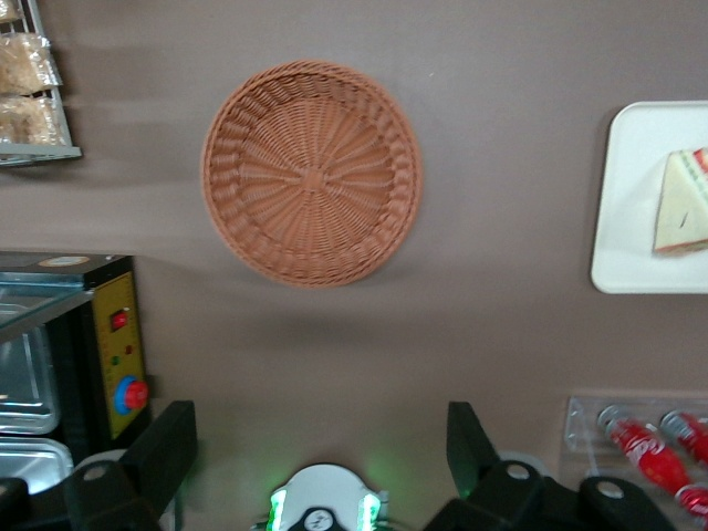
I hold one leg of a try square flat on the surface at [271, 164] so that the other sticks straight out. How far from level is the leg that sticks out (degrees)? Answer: 89
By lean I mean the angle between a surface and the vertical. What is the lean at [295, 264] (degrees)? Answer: 43
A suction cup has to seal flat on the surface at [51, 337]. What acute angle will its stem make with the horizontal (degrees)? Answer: 80
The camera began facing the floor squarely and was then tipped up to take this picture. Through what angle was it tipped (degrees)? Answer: 14
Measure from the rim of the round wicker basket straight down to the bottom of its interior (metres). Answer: 0.045
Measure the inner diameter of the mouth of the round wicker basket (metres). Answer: 0.274
